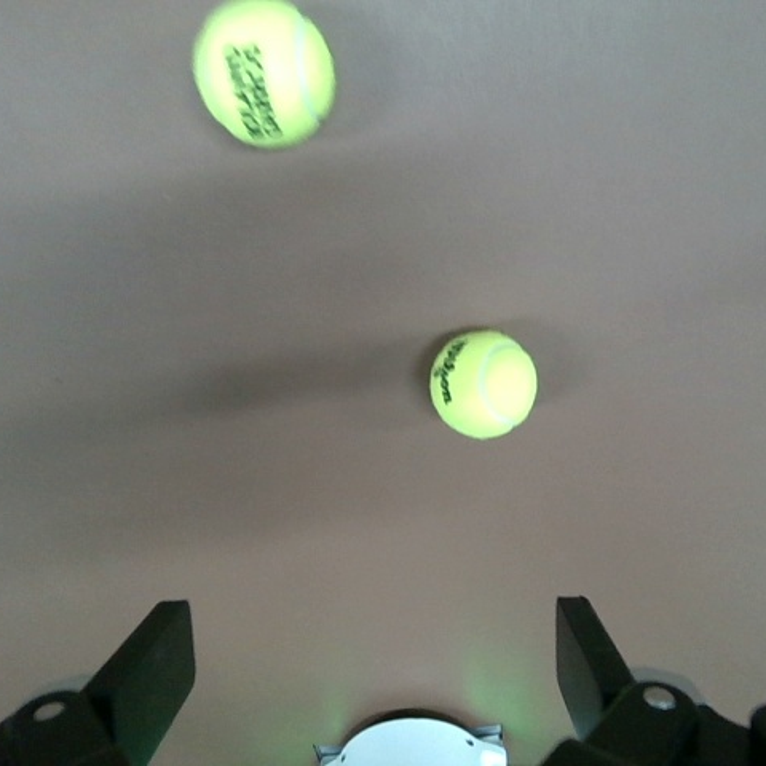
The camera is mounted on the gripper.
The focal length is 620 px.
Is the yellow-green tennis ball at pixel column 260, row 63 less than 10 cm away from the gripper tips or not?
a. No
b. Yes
a. No

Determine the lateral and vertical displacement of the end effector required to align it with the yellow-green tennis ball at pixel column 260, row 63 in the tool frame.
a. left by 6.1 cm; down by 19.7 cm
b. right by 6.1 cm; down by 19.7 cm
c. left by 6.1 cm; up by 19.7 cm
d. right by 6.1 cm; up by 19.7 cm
c. left by 6.1 cm; up by 19.7 cm

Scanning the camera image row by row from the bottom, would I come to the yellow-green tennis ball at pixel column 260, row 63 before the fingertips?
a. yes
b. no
b. no

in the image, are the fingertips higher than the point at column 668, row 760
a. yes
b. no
a. yes

